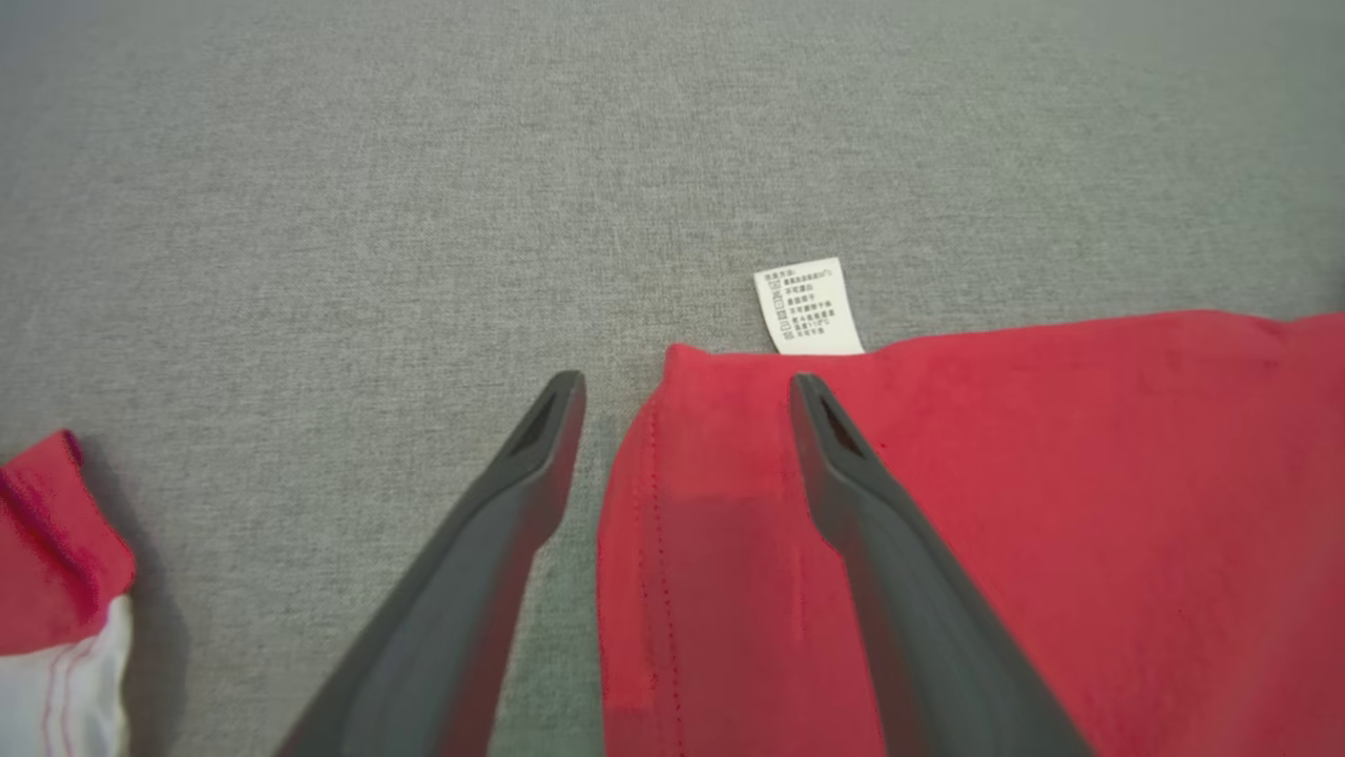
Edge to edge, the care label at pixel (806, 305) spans 2.6 cm.
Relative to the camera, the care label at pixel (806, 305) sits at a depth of 14.8 cm.
